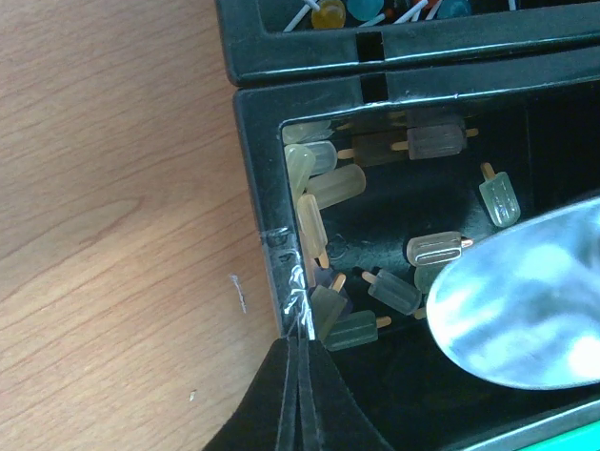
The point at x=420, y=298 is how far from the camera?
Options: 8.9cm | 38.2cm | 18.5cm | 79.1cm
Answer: 18.5cm
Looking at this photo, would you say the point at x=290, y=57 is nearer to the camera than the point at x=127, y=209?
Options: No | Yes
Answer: Yes
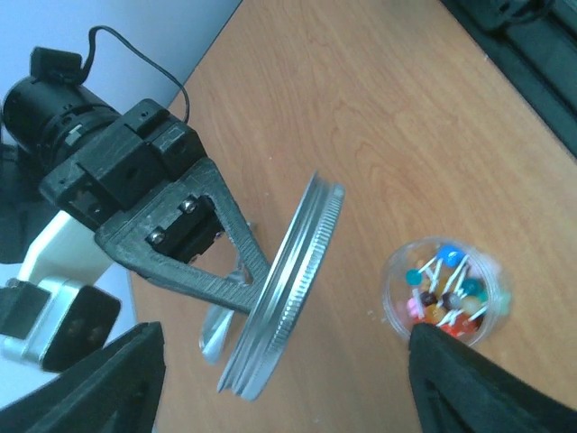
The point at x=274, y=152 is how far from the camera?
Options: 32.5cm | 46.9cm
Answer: 46.9cm
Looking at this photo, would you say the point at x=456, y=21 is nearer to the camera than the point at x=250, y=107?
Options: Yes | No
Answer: Yes
